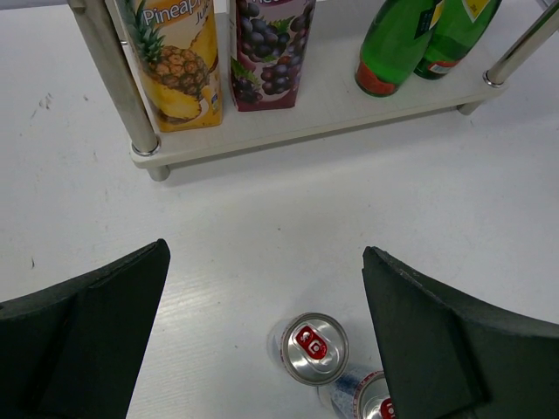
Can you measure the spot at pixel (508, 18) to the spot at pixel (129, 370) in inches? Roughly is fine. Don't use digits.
thirty-one inches
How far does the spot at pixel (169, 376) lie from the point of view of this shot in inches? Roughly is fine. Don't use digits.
fourteen inches
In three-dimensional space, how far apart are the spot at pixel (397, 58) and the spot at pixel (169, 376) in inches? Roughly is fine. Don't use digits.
sixteen inches
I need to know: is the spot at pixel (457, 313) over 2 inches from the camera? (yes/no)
yes
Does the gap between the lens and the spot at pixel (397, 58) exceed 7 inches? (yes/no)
yes
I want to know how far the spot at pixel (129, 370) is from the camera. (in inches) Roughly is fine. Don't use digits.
four inches
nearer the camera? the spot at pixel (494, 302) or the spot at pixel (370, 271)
the spot at pixel (370, 271)
